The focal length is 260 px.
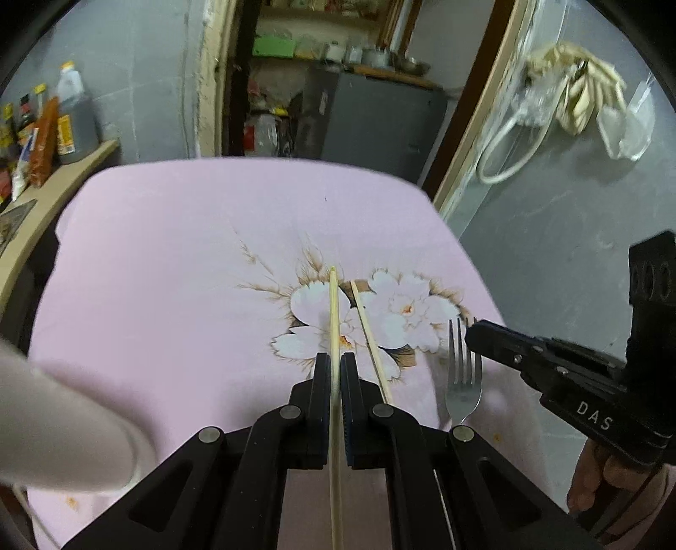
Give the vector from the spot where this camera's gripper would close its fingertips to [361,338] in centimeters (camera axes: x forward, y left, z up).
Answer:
(7.0, -2.2, 0.1)

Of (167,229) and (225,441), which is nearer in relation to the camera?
(225,441)

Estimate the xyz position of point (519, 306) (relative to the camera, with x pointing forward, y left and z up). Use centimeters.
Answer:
(61.9, -54.0, -3.2)

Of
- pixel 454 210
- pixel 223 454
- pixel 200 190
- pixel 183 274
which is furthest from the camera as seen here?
pixel 454 210

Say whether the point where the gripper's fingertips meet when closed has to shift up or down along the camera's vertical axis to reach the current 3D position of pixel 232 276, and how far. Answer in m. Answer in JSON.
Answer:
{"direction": "up", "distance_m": 0.050}

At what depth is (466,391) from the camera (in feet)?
0.512

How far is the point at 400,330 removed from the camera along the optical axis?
0.213 metres

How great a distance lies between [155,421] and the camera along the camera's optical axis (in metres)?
0.126

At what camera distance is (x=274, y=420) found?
7.3 cm

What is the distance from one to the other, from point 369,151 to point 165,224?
91.9 cm

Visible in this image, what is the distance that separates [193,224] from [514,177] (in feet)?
2.656

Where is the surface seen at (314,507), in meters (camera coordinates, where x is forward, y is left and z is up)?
(0.117, 0.011, -0.126)

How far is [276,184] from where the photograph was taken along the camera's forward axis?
11.05 inches

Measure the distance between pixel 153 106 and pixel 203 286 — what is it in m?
0.508

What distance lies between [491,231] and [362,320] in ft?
2.390

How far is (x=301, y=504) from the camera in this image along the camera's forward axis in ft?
0.382

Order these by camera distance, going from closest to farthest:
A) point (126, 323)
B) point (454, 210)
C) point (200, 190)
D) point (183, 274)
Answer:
point (126, 323) < point (183, 274) < point (200, 190) < point (454, 210)

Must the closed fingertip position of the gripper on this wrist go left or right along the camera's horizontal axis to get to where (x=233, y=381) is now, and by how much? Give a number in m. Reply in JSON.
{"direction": "left", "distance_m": 0.068}

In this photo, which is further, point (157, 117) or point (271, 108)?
point (271, 108)

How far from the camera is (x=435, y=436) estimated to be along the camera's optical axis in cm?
6.8

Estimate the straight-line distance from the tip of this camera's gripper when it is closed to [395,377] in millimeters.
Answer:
75

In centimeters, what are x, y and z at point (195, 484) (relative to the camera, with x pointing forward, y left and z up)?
(4.5, 3.4, -4.7)

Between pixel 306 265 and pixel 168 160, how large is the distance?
517 millimetres

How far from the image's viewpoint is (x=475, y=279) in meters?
0.269

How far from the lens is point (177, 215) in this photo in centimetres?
22.4

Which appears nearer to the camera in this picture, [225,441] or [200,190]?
[225,441]

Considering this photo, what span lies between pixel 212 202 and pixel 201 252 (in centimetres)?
6.7
